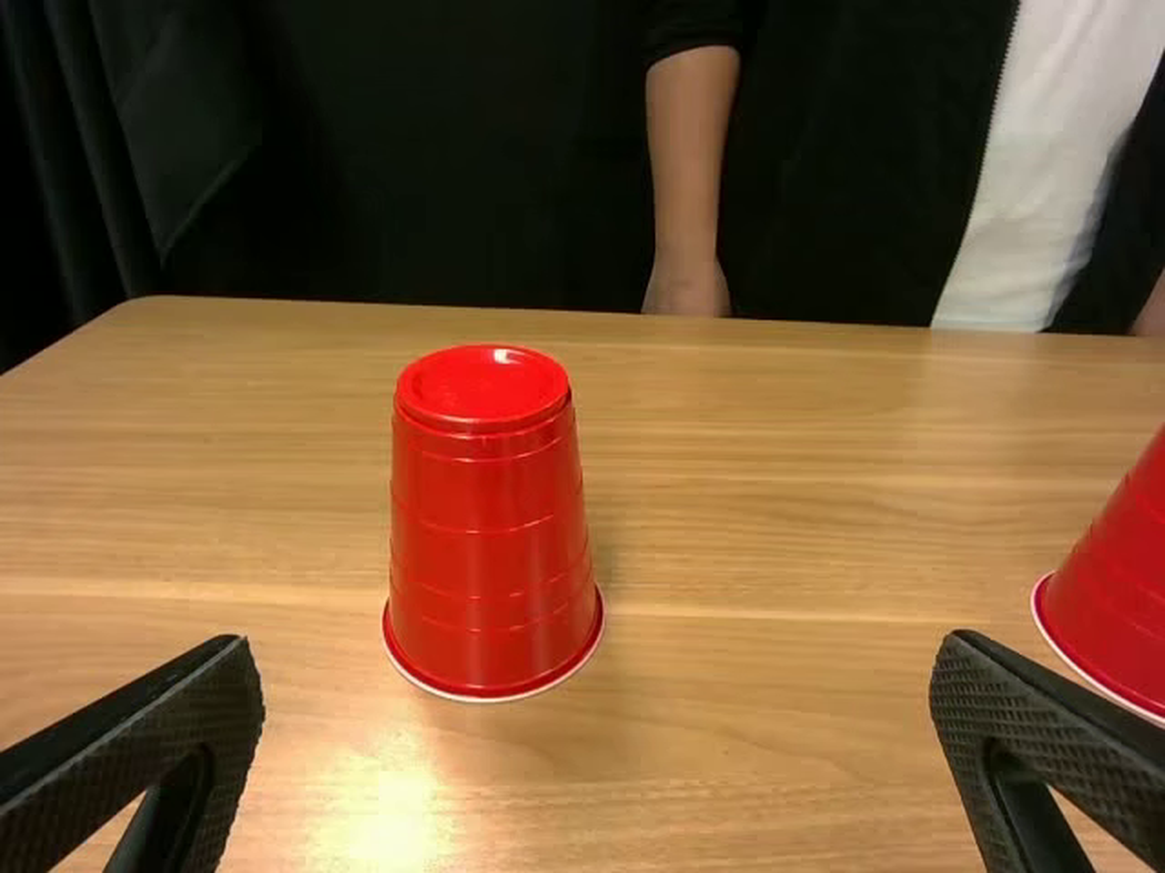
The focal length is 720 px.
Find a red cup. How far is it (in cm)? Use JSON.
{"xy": [496, 604], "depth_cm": 25.3}
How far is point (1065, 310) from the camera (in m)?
0.65
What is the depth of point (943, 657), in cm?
7.9
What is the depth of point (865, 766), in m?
0.25
